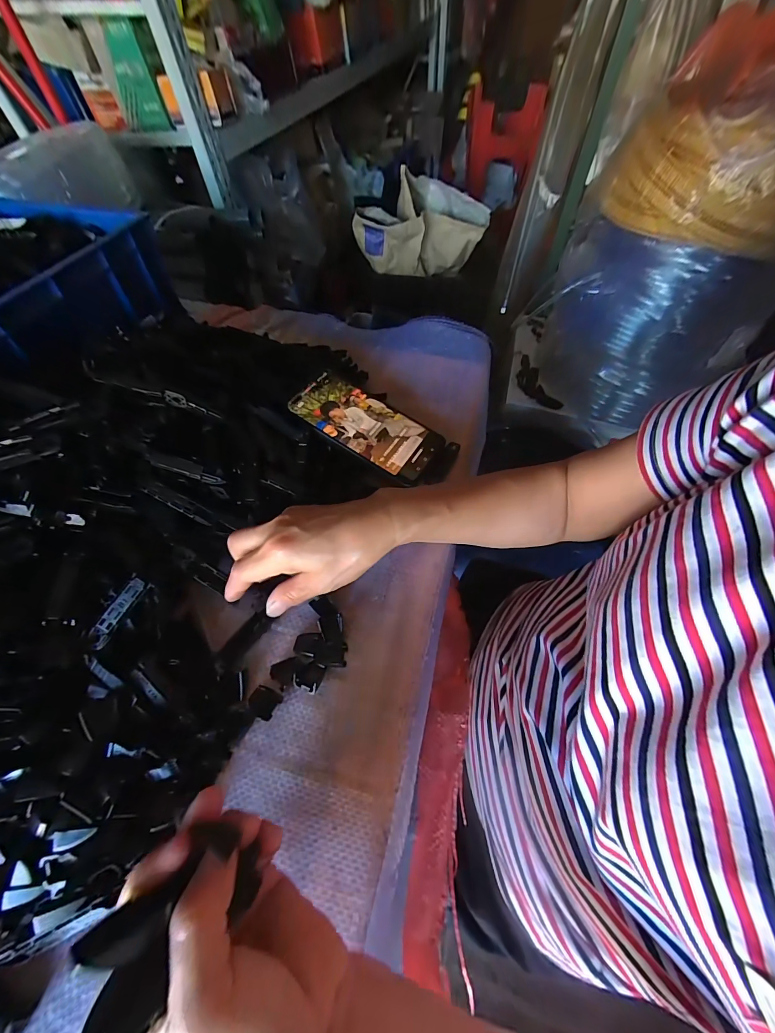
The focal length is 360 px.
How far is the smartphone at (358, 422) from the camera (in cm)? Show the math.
Opposite edges: (303, 390), (430, 464)
True span across the view: about 15.6 cm
Span in pixels = sqrt((430 - 303)^2 + (464 - 390)^2) = 147 px
Distance from the camera = focal length * true span / span in pixels = 360 * 15.6 / 147 = 38.2 cm
